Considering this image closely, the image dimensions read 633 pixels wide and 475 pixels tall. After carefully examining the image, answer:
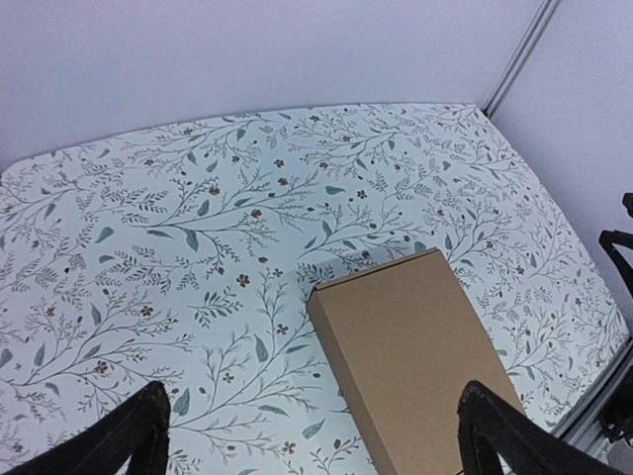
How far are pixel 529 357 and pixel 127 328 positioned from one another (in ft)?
1.862

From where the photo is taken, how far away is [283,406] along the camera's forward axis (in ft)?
1.119

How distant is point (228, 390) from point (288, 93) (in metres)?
0.510

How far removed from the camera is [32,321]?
0.320m

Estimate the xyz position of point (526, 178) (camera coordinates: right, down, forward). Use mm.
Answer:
(497, -125, 672)

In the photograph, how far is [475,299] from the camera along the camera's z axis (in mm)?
465

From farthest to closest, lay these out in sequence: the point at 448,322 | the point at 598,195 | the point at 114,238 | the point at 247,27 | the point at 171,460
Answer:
the point at 598,195, the point at 247,27, the point at 114,238, the point at 448,322, the point at 171,460

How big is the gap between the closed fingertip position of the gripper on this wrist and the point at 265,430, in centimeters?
28.7

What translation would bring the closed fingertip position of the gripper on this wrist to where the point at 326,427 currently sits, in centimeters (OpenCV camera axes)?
(1.5, 16.5, 24.3)

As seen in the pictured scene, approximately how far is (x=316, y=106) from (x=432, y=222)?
323 mm

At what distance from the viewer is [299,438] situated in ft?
1.061

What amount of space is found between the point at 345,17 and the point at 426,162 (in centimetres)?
30.8

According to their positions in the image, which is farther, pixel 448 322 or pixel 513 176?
pixel 513 176

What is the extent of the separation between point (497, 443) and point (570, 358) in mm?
567

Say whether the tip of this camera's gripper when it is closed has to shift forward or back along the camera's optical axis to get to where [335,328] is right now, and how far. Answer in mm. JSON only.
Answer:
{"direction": "forward", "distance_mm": 249}

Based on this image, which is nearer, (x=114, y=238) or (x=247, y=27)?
(x=114, y=238)

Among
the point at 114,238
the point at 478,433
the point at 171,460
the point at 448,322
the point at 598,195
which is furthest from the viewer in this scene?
the point at 598,195

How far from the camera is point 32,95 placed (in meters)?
0.374

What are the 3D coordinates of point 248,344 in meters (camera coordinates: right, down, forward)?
(-0.075, 0.130, 0.373)

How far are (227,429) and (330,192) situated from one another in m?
0.367

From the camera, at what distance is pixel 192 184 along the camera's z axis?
483 millimetres

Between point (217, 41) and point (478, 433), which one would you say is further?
point (217, 41)

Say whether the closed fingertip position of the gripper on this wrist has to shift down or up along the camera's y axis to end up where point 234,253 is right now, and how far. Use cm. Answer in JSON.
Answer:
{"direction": "up", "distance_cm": 2.5}

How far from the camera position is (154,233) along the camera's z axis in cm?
42.7

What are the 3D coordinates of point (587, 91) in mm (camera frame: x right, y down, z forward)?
(625, -322, 548)

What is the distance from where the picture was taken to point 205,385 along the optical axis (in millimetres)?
337

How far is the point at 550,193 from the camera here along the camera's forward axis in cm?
71.2
